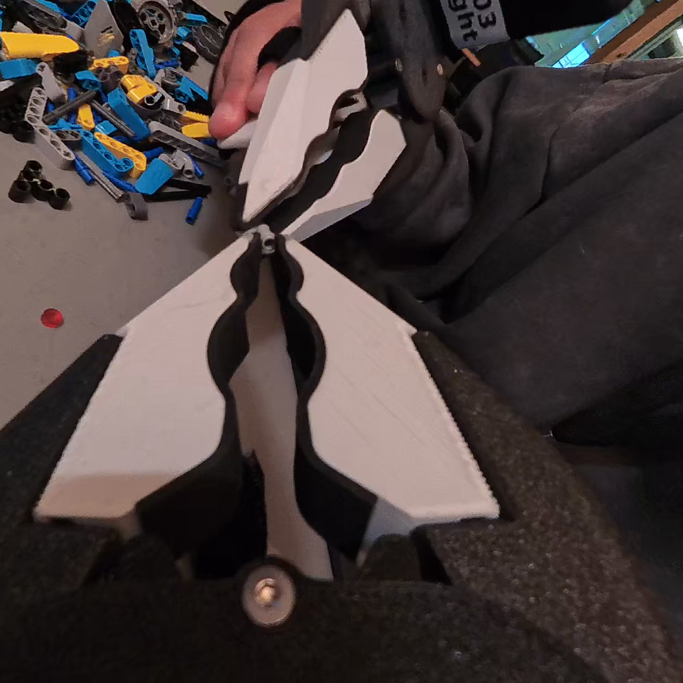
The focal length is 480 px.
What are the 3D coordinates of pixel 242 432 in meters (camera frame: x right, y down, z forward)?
(-0.050, 0.042, 0.235)

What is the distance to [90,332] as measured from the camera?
0.20 m

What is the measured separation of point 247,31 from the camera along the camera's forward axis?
0.20 metres

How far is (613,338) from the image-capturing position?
308 millimetres

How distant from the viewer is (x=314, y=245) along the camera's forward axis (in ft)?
1.13

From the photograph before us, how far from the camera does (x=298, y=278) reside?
0.375ft

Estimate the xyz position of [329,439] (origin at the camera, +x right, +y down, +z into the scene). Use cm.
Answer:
(-0.3, 1.4, 7.6)

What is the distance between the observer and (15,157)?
0.20m

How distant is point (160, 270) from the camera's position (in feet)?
0.79

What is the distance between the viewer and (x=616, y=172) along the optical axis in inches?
13.39

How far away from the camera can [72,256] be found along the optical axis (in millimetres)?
204

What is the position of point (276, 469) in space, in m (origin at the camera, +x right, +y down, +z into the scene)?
(-0.034, 0.061, 0.241)
